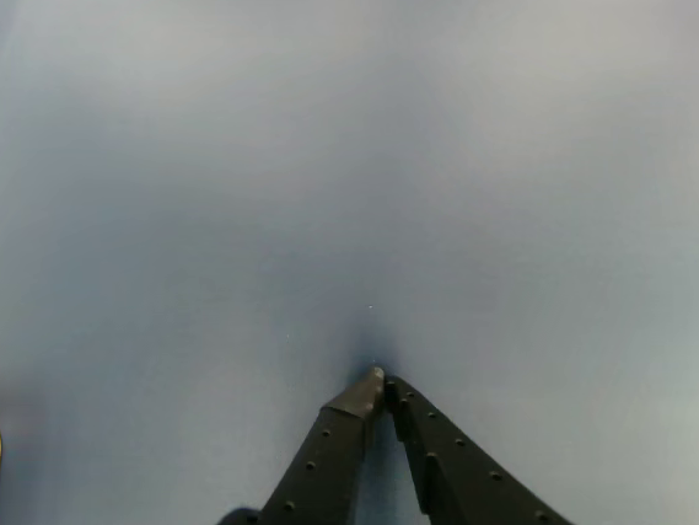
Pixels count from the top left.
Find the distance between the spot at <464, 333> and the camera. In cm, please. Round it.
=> 13
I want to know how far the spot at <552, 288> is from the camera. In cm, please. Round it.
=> 13
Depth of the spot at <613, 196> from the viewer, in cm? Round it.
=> 14
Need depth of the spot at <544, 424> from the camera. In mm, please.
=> 119
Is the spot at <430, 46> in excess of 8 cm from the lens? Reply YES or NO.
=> YES
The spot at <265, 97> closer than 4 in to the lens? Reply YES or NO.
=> NO
